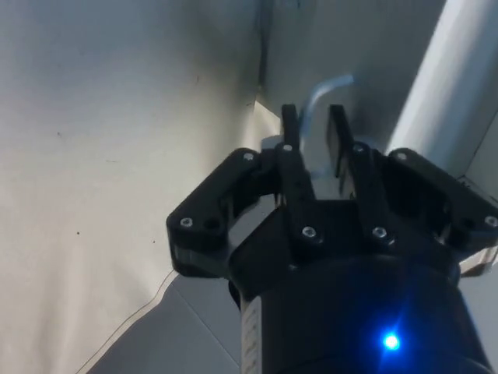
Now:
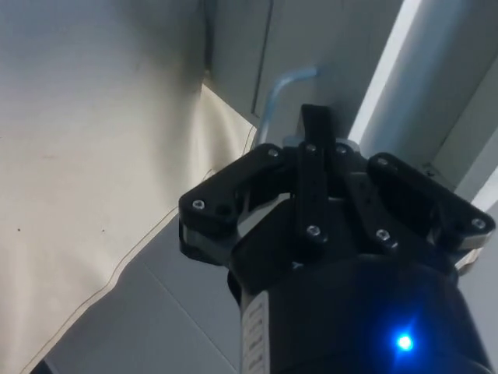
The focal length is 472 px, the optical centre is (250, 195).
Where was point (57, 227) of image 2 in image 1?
[112, 235]
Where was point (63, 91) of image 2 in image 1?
[129, 98]
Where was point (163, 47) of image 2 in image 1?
[221, 61]
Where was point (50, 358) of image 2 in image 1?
out of view
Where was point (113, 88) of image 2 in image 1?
[174, 99]
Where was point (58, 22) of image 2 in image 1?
[131, 32]
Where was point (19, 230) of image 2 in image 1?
[78, 233]
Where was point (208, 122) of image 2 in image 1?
[256, 139]
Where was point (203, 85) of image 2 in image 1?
[256, 102]
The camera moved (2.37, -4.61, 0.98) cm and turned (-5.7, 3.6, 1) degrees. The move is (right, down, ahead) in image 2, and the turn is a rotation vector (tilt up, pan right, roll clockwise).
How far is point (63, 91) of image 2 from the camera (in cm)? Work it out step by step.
Same point in image 1: (129, 98)
Lens distortion: small
Without the rotation = (129, 98) rotated by (5.7, -3.6, -1) degrees = (91, 48)
Shift in y = 48 - 91 = -43 px
Pixels from centre = 48 - 195 = -147 px
Depth = (focal length × move down - pixels from centre × move ahead) / shift = (472 × (-4.61) - (-147) × 0.98) / (-43) = (-2175.92 - (-144.06)) / (-43) = -2031.86 / (-43) = 47.3 cm
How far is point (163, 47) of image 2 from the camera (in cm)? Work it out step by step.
Same point in image 1: (221, 61)
Lens distortion: small
Without the rotation = (221, 61) rotated by (5.7, -3.6, -1) degrees = (187, 8)
Shift in y = 8 - 47 = -39 px
Pixels from centre = 8 - 195 = -187 px
Depth = (focal length × move down - pixels from centre × move ahead) / shift = (472 × (-4.61) - (-187) × 0.98) / (-39) = (-2175.92 - (-183.26)) / (-39) = -1992.66 / (-39) = 51.1 cm
